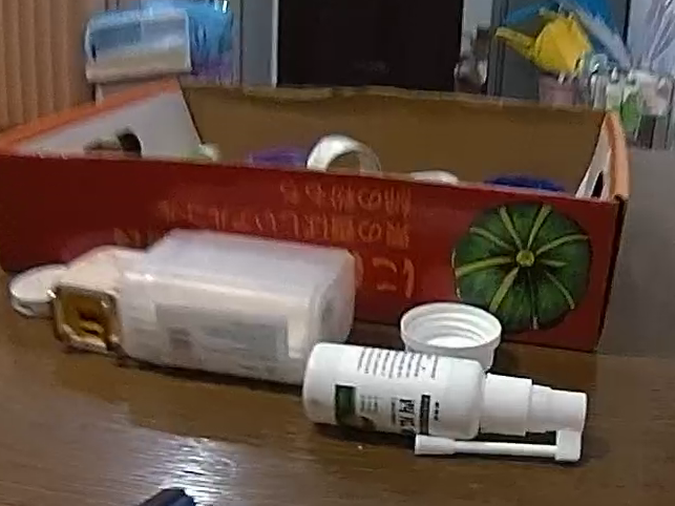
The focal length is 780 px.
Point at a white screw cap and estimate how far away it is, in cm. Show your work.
Position in the image: (450, 333)
Opposite edges: (401, 318), (500, 343)
Size in pixels = sqrt((500 - 401)**2 + (343 - 318)**2) = 102 px
True size ~ 4.3 cm
Depth = focal length * true size / size in pixels = 780 * 4.3 / 102 = 32.9 cm
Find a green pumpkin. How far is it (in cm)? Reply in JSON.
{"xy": [522, 267], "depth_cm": 32.6}
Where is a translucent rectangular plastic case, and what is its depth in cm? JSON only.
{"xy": [238, 301], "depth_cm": 28.5}
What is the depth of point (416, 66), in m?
4.785
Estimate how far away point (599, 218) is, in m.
0.312
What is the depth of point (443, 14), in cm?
463.6
